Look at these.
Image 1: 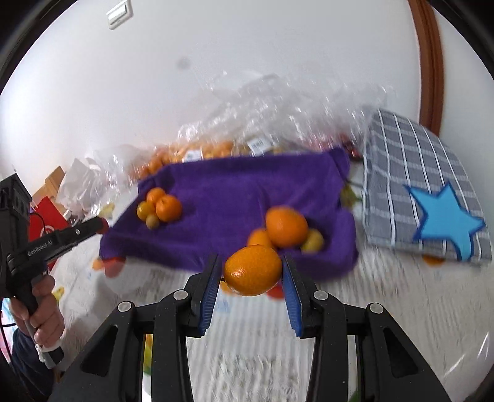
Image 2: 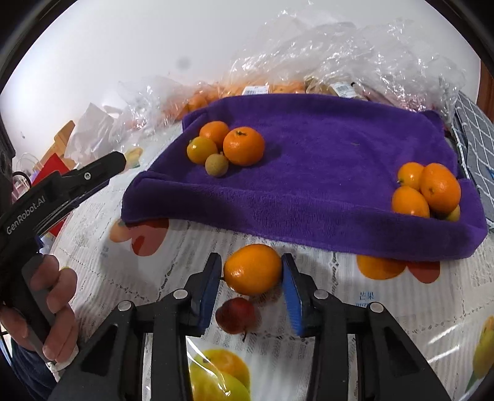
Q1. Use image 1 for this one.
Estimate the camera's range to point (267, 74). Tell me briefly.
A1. About 0.364 m from the camera.

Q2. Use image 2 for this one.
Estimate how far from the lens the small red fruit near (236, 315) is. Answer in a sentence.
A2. The depth is 0.094 m.

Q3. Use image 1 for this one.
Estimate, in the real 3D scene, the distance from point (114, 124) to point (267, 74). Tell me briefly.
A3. About 0.506 m.

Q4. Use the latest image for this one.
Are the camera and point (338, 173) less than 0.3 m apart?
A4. Yes

